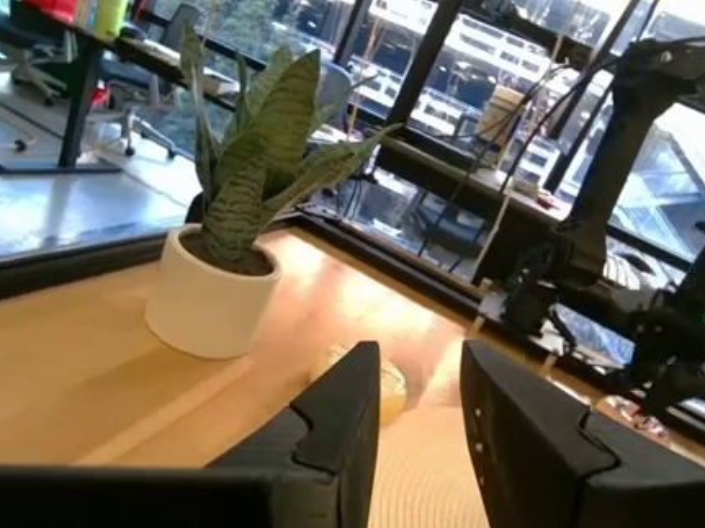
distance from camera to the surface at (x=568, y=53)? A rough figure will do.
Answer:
120 centimetres
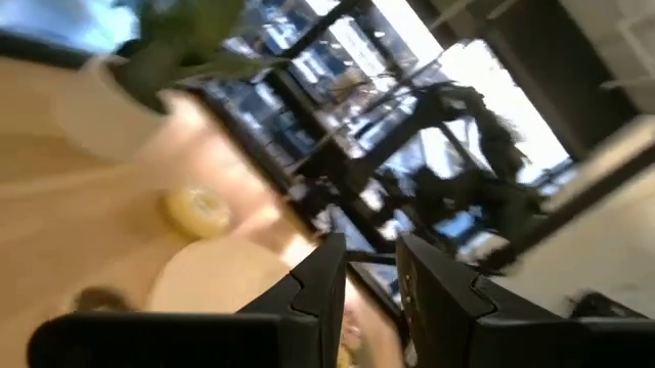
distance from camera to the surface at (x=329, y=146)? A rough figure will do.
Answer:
105 centimetres
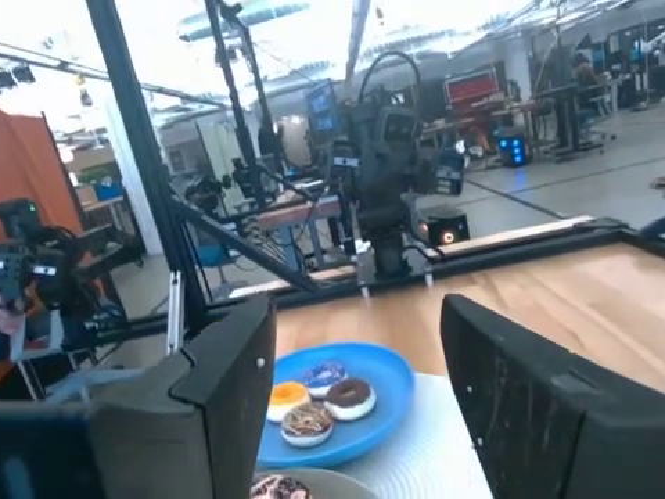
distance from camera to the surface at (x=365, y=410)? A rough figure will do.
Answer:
43 centimetres
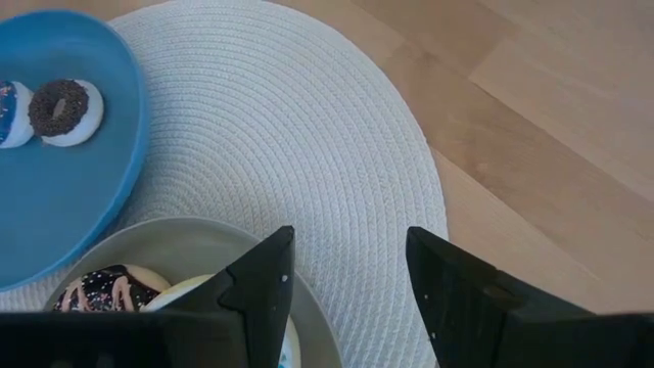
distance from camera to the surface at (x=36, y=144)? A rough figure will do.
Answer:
25 centimetres
